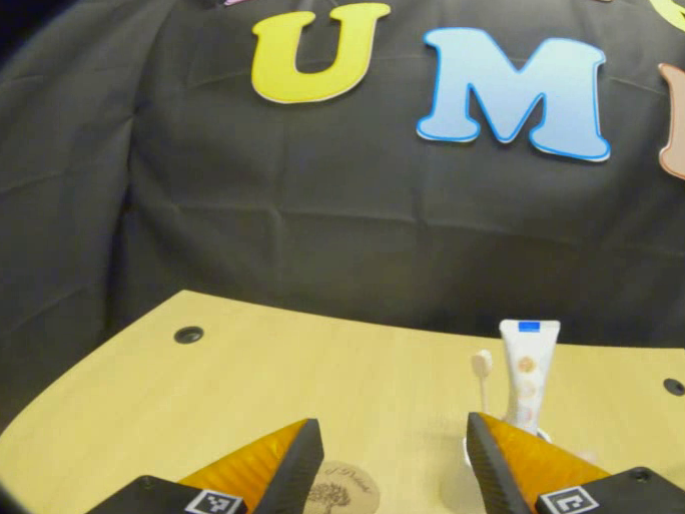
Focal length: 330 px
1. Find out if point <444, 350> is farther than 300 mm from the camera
yes
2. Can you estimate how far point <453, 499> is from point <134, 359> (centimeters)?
55.1 cm
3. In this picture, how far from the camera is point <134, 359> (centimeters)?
45.5 cm
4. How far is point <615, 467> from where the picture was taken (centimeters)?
20.6 cm
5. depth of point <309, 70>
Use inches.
26.4 in
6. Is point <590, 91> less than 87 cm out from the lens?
yes
